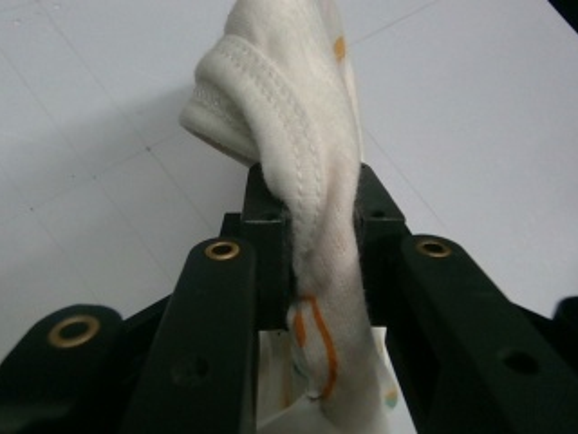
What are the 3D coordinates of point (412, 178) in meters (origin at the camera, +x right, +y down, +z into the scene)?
(0.078, -0.024, 0.246)

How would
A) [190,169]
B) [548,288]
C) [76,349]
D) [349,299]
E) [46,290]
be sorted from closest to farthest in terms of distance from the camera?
1. [76,349]
2. [349,299]
3. [46,290]
4. [190,169]
5. [548,288]

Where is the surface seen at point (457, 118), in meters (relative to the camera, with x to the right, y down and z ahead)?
(0.120, -0.070, 0.278)

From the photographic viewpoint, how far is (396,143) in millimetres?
251

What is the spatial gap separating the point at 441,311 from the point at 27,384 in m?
0.059

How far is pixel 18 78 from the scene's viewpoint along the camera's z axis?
0.186m

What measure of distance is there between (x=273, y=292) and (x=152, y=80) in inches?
6.54

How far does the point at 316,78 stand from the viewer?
9.5 centimetres

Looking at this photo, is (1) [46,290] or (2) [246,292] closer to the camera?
(2) [246,292]

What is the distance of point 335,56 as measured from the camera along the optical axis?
0.374ft

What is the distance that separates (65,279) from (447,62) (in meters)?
0.288

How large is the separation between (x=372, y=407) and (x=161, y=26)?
0.729ft

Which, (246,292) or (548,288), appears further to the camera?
(548,288)

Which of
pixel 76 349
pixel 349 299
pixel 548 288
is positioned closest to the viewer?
pixel 76 349

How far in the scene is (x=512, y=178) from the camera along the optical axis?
27.6 centimetres

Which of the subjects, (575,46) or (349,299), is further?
(575,46)

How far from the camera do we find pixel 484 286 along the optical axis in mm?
68

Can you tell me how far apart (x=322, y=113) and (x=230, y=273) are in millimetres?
46

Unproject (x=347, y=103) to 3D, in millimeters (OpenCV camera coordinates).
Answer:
(15, -29, 101)

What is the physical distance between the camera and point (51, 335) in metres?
0.058

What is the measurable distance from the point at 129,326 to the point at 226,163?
14.6 centimetres

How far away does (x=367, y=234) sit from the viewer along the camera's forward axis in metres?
0.087

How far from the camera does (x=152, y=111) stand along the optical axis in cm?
20.3
